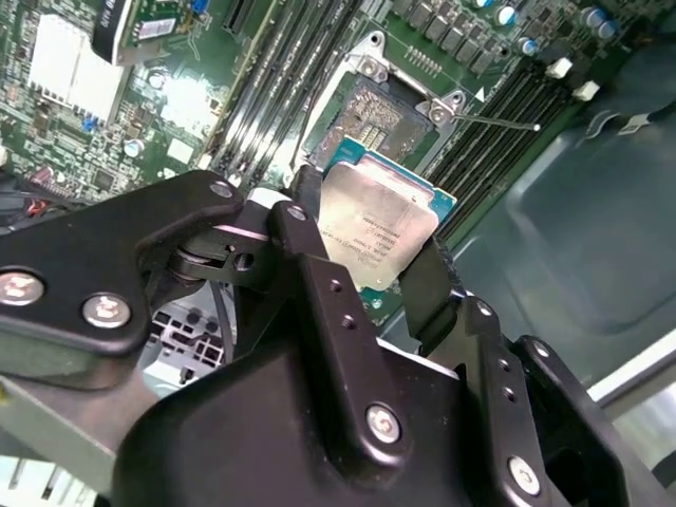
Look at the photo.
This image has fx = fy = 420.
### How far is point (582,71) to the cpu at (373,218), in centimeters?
Approx. 16.0 centimeters.

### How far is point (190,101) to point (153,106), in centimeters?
Approx. 2.3 centimeters.

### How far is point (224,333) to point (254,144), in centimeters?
Approx. 12.0 centimeters.

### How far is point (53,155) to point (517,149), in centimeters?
Approx. 28.7 centimeters.

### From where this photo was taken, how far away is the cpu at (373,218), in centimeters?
Approx. 14.7 centimeters.

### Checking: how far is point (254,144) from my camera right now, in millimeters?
Approx. 250 millimeters.

